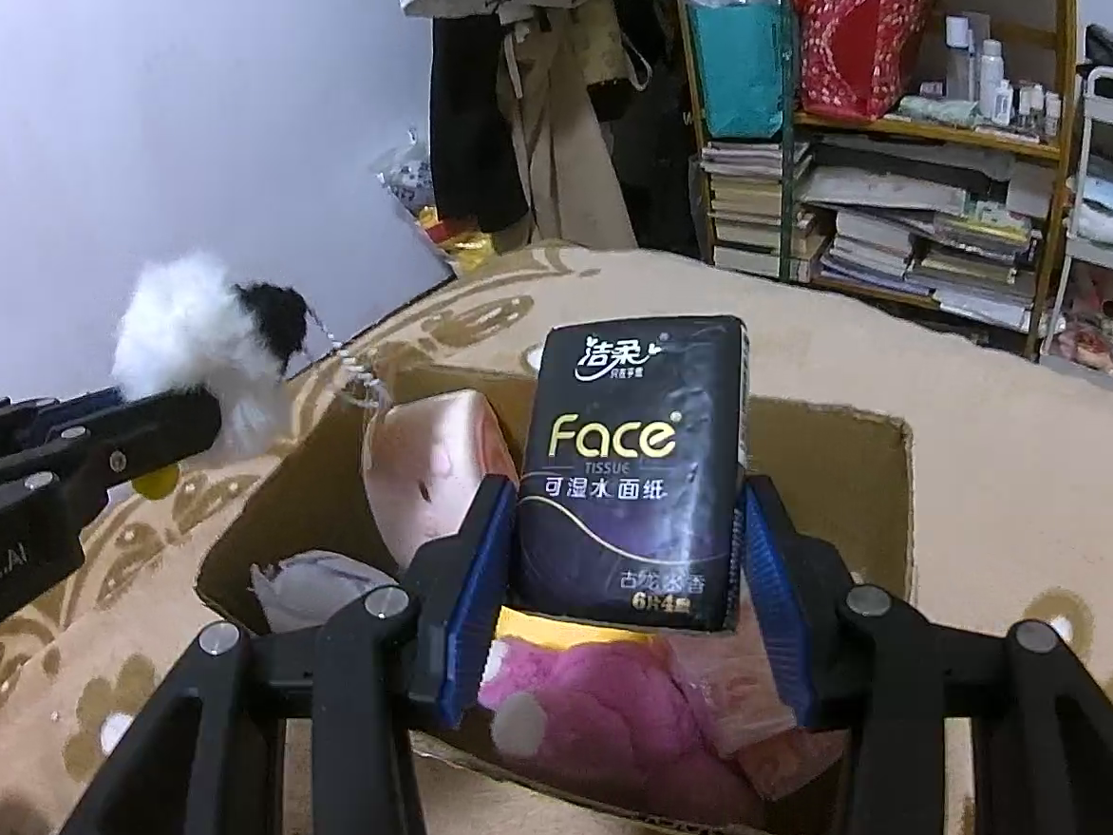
Quick check: width of the black tissue pack in m?
0.044m

camera to the black tissue pack distance pls
[m]
About 0.105m from the camera.

So how far is the black tissue pack located at (631, 521) from the cardboard box located at (838, 465) in m?
About 0.133m.

